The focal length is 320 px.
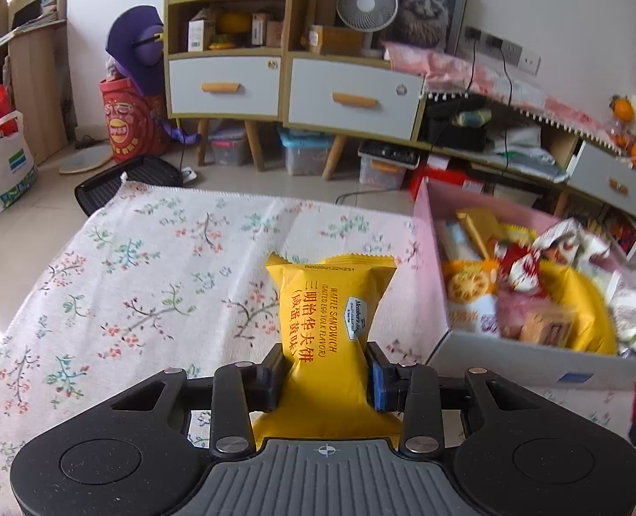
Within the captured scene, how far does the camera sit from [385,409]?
0.318 feet

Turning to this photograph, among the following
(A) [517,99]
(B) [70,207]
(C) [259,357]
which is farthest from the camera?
(B) [70,207]

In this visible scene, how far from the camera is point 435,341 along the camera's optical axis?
177mm

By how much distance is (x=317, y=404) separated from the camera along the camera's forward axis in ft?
0.337

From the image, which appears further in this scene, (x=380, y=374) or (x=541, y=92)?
(x=541, y=92)

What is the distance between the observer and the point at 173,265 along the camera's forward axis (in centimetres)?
25.1

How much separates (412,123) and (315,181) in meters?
0.354

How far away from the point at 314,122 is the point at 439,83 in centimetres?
36.6

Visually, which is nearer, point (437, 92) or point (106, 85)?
point (437, 92)

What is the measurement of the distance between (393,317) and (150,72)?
1.075 m

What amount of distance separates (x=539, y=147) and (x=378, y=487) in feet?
3.735

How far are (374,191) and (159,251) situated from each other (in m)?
0.836

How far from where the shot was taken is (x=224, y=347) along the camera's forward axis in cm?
20.0

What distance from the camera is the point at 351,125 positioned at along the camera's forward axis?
0.863m

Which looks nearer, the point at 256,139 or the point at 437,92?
the point at 437,92

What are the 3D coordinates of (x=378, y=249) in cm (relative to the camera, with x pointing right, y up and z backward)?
(5.4, 0.8, -28.8)

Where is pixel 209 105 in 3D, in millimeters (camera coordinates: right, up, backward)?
(-332, 465, -870)

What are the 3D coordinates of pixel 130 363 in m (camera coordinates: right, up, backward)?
(-0.125, -0.068, -0.181)

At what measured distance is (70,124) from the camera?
1.216 metres

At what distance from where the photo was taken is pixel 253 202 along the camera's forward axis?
32.7cm

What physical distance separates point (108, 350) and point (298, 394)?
0.162 metres

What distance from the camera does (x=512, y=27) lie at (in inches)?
30.09

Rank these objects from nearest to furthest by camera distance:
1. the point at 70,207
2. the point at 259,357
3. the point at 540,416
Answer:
the point at 540,416 → the point at 259,357 → the point at 70,207
